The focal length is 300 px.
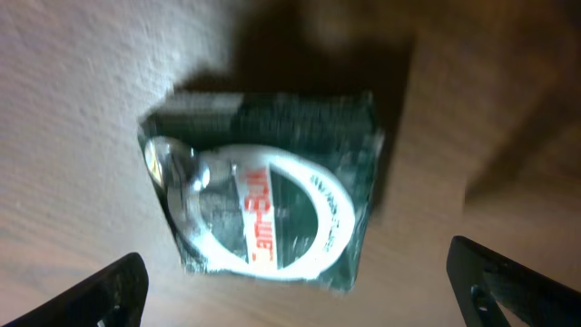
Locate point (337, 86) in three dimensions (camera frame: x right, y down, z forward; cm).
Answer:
(1.4, -2.2, 8.6)

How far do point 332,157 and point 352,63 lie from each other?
0.029 metres

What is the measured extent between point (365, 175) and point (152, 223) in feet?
0.337

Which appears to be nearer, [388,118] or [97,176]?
[388,118]

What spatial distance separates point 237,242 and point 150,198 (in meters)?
0.055

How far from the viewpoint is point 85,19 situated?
8.1 centimetres

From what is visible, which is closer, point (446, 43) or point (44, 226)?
point (446, 43)

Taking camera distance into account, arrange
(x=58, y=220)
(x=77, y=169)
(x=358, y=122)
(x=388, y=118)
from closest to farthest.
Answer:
(x=358, y=122), (x=388, y=118), (x=77, y=169), (x=58, y=220)

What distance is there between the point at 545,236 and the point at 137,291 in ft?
0.483

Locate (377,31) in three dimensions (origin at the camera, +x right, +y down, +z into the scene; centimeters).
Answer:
(2.3, -3.4, 7.6)

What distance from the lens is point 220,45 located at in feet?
0.269

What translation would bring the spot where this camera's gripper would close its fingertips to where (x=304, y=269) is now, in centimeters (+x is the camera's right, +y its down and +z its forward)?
(0.5, -0.1, -0.2)

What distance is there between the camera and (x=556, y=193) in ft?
0.327

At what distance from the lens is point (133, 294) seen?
88 mm

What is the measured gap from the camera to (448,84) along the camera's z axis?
81 millimetres

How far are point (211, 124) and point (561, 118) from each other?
0.099 m

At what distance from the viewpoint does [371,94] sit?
8.6 centimetres

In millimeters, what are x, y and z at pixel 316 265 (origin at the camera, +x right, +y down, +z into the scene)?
(9, 32, 92)

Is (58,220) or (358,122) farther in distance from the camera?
(58,220)

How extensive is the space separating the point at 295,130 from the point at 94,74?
0.069 meters

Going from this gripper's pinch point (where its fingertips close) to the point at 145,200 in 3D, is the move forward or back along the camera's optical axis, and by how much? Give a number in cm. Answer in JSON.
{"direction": "forward", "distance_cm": 2.9}

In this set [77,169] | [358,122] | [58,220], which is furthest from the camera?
[58,220]

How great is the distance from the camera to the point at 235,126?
71 millimetres

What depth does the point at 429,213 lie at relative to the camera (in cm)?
11.1

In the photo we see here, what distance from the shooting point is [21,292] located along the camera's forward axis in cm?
18.7

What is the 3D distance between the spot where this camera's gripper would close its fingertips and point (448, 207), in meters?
0.064

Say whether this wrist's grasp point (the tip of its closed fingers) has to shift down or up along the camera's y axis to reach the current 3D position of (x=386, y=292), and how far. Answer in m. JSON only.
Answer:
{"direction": "down", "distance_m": 0.029}
